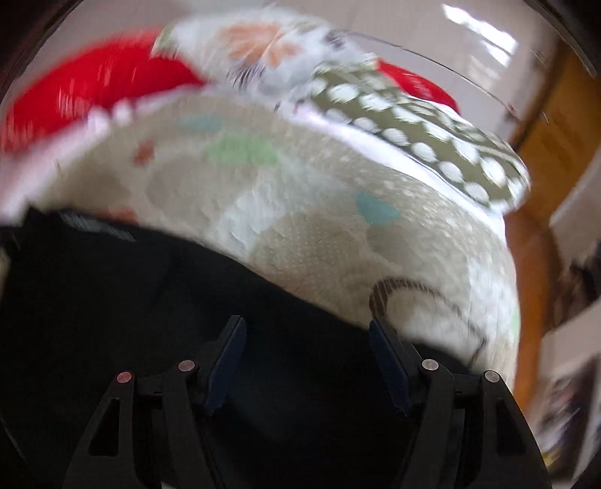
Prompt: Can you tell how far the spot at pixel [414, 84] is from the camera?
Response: Around 0.555 m.

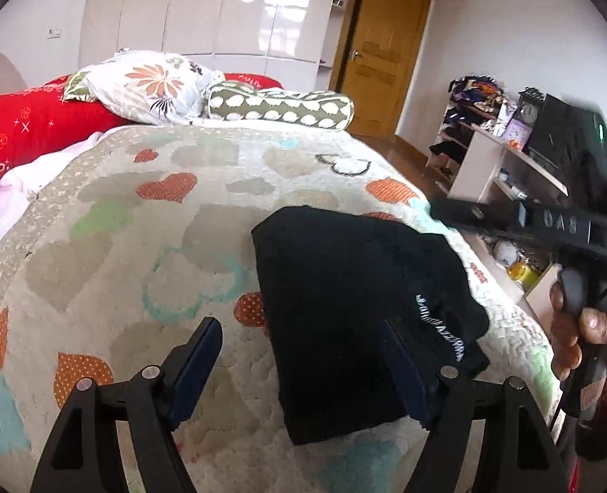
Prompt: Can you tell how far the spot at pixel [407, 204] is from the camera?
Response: Around 0.380 m.

